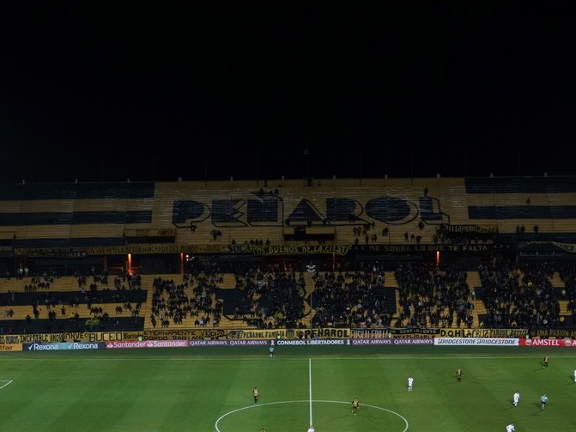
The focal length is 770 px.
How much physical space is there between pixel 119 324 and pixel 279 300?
15.7 meters

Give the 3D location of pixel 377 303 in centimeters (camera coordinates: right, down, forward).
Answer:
(872, 862, 7487)

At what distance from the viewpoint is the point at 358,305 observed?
7462cm

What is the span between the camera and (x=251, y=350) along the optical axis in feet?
214

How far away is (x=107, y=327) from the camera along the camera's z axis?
7173 centimetres

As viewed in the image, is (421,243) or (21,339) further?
(421,243)

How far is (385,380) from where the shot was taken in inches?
2082

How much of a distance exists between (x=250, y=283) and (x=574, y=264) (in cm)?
3264

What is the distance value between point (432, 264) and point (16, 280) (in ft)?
139

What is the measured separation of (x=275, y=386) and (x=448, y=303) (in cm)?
2822

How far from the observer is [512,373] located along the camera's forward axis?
54.8 metres

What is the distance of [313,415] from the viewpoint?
4374cm

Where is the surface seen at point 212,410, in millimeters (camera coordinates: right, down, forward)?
(-4539, 11650, 45061)

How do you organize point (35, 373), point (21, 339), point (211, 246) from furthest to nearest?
point (211, 246)
point (21, 339)
point (35, 373)

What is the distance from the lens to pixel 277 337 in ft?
225

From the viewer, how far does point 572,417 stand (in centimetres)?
4305

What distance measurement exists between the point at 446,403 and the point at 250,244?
36.9m

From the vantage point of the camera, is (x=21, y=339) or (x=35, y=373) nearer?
(x=35, y=373)

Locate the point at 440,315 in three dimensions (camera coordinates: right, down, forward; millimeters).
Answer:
(14495, 9514, 72703)

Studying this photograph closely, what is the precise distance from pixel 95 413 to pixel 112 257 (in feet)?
120

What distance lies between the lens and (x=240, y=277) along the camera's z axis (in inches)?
3113

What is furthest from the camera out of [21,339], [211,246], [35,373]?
[211,246]

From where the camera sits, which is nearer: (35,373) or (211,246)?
(35,373)
